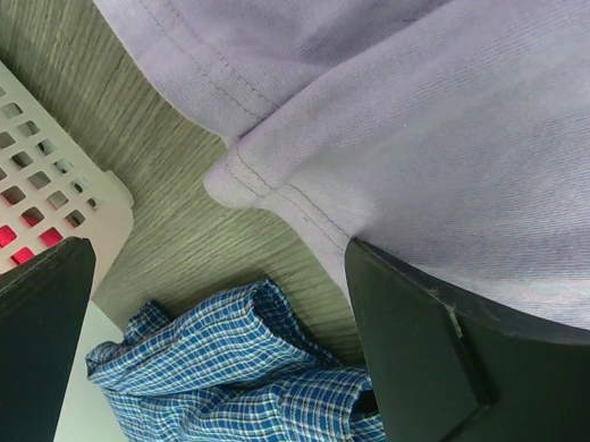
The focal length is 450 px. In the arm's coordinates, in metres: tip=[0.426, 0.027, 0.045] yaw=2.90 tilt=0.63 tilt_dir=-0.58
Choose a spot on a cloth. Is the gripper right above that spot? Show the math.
Cloth: at (226, 382)
Spot straight below the gripper: (263, 200)
Offset right in the image ≈ -0.004 m
Offset up in the image ≈ -0.107 m
Image right, in the arm's axes = (cos(yaw), sin(yaw)) = (cos(2.90), sin(2.90)) = (-0.971, 0.239)
Image up, in the arm's axes = (-sin(yaw), cos(yaw)) = (-0.239, -0.971)
Move = offset right × image right + offset up × image up = -0.004 × (-0.971, 0.239) + (-0.107) × (-0.239, -0.971) = (0.029, 0.103) m
Goal = tip + move = (0.426, 0.027) + (0.029, 0.103) = (0.455, 0.130) m
Length of the move = √(0.029² + 0.103²) = 0.107 m
Lined up (within 0.02 m)? 0.107 ≥ 0.02, so no
